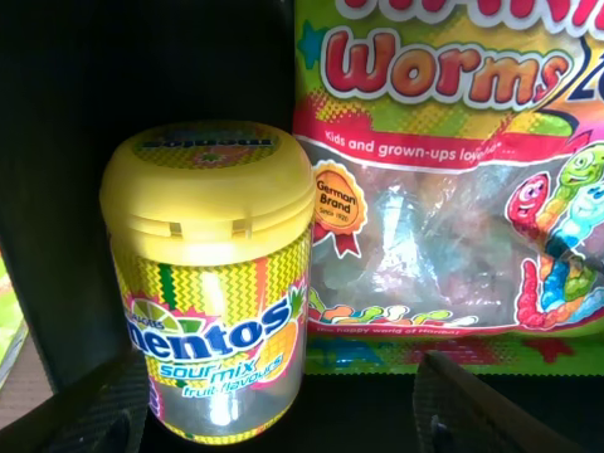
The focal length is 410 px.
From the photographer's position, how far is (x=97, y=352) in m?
0.105

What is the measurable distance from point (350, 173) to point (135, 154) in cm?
5.9

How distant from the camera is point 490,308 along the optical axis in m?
0.150

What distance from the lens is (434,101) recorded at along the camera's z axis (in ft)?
0.354

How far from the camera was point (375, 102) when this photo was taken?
109 millimetres

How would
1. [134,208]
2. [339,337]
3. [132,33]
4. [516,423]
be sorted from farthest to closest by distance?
[339,337], [132,33], [134,208], [516,423]

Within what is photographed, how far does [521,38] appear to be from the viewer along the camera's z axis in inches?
4.12

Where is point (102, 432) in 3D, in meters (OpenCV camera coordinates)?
(-0.036, 0.038, 0.072)

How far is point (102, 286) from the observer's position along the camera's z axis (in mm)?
106

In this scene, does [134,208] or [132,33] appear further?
[132,33]

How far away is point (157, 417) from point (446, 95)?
0.410 ft

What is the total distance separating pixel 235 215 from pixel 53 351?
4.8 centimetres

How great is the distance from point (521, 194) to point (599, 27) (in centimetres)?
4.9

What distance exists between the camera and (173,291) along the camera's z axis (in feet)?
0.308

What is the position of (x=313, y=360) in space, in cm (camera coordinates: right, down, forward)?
(0.4, 5.0, 15.2)

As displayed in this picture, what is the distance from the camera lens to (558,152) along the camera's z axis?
12.8 cm

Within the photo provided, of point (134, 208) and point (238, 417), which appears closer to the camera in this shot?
point (134, 208)

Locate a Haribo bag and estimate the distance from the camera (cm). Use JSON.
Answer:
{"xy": [464, 189], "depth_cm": 12.2}
